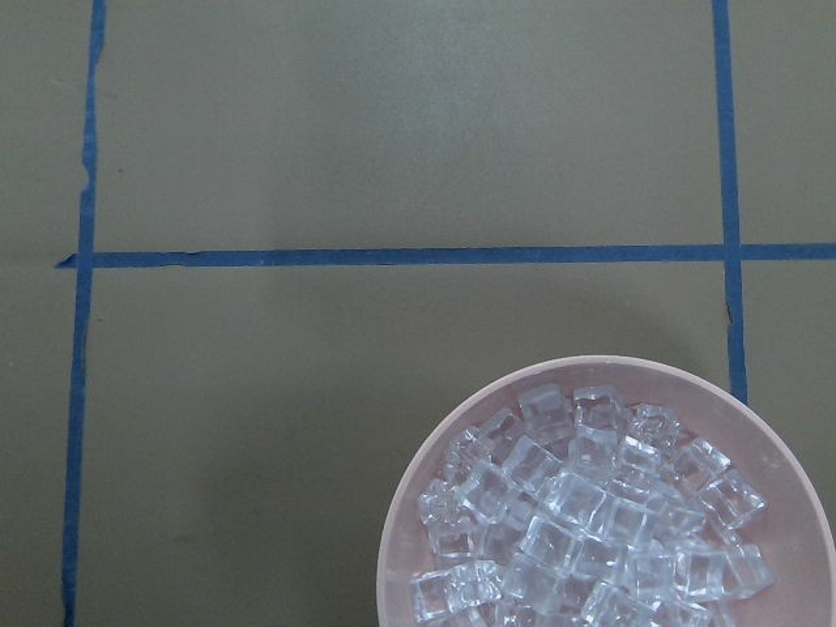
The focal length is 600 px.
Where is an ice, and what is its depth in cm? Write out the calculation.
Location: (729, 499)
Edge pixels: (715, 516), (748, 485)
Apparent size = √((748 - 715)² + (516 - 485)²) = 45 px
Real size ≈ 2.3 cm
Distance from the camera = focal length × real size / apparent size = 600 × 2.3 / 45 = 30.7 cm
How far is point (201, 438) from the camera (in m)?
0.372
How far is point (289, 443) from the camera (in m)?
0.370
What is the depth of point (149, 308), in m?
0.379
